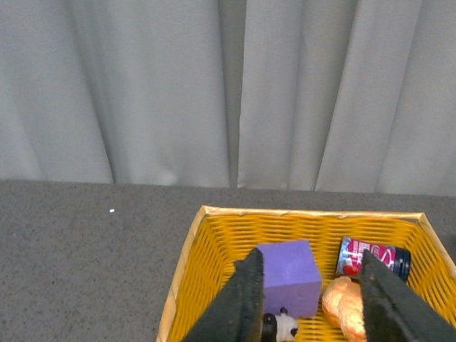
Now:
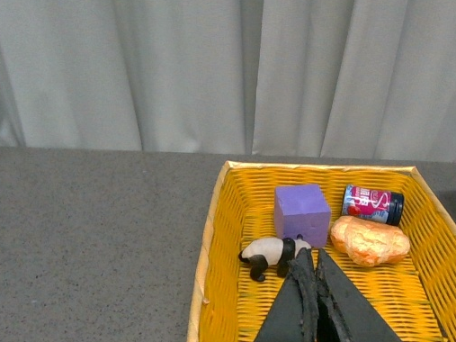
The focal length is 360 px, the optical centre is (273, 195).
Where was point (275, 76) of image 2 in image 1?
[261, 104]
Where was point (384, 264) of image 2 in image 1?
hidden
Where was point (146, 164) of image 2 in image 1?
[115, 200]
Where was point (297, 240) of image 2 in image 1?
[280, 317]
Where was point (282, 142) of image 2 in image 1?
[272, 174]
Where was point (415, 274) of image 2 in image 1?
out of view
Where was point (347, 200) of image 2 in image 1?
[343, 257]
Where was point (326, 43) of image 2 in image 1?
[322, 65]
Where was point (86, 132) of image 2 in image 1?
[48, 163]
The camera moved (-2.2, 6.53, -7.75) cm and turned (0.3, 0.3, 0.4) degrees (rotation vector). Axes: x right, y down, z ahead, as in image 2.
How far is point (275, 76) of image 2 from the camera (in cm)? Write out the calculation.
In image 1: (261, 104)
Lens distortion: small
With the camera's turn undone = (261, 104) rotated by (-0.3, -0.3, -0.4) degrees = (259, 106)
Disparity in y = 106 - 76 = 30 px
Pixels from centre = 106 - 195 = -89 px
Depth = (focal length * move down - pixels from centre * move ahead) / disparity = (360 * 6.53 - (-89) * (-7.75)) / 30 = (2350.8 - 689.75) / 30 = 1661.05 / 30 = 55.4 cm
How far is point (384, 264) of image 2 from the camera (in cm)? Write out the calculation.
In image 1: hidden, so can't triangulate
Depth ~ 44.6 cm
